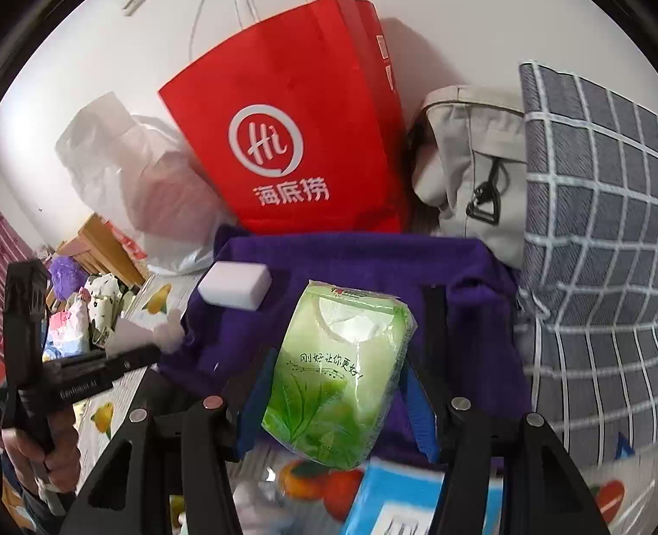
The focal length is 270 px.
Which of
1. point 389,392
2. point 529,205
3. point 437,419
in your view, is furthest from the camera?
point 529,205

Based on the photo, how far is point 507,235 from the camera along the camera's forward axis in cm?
20.5

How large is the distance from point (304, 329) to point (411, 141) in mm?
256

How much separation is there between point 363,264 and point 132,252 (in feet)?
1.196

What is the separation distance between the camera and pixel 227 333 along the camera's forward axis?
0.966 ft

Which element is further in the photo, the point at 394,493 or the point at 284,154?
the point at 284,154

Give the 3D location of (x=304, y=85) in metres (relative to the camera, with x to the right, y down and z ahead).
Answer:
(-0.021, -0.153, 0.183)

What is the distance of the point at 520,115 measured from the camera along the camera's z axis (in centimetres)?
14.3

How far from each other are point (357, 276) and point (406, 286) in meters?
0.056

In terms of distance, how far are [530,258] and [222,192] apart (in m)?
0.348

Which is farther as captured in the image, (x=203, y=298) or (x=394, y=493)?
(x=203, y=298)

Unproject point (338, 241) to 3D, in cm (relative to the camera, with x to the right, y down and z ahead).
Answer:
(1.0, -2.9, 29.7)

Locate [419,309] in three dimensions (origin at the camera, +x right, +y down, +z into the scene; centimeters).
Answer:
(8.6, 3.9, 24.0)

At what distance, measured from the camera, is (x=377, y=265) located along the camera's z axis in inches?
11.27

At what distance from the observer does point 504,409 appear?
132mm

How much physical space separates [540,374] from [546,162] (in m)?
0.149

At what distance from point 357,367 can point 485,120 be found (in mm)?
212

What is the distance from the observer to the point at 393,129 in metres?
0.233

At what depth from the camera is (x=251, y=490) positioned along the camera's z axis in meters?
0.168

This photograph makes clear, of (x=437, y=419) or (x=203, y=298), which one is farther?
(x=203, y=298)

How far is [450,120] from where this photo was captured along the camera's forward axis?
18.6 cm

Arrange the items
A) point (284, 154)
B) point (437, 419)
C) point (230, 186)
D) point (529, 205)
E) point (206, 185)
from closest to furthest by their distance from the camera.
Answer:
point (437, 419) < point (529, 205) < point (284, 154) < point (230, 186) < point (206, 185)

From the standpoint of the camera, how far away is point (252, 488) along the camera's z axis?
0.557 feet
